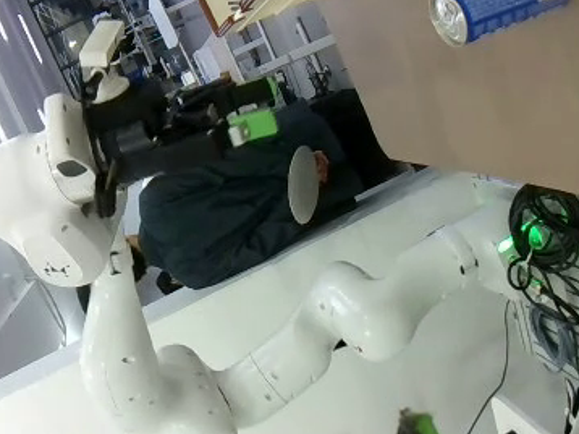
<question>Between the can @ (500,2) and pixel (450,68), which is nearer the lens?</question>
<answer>the can @ (500,2)</answer>
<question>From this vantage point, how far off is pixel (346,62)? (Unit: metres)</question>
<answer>1.084m</answer>
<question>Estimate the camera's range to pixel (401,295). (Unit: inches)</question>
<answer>35.9in</answer>
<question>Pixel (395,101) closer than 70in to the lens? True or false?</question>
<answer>true</answer>
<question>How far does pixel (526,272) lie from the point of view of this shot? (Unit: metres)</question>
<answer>0.936m</answer>
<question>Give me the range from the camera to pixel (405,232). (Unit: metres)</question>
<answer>1.803m</answer>
